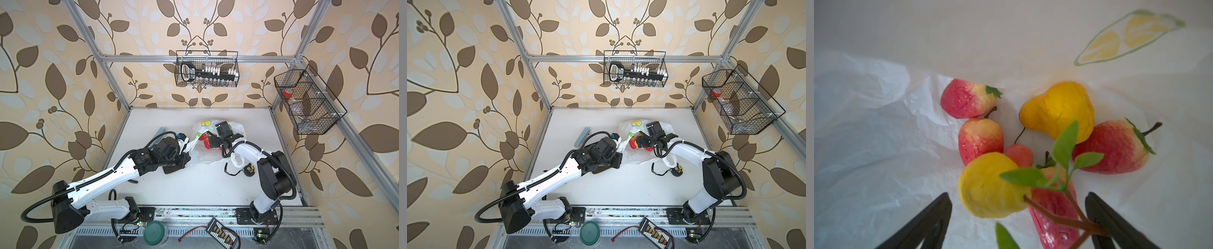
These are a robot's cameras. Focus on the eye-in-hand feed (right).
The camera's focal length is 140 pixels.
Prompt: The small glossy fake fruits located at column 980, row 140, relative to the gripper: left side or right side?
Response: left

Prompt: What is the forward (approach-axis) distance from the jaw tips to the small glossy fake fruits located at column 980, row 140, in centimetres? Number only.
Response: 6.3

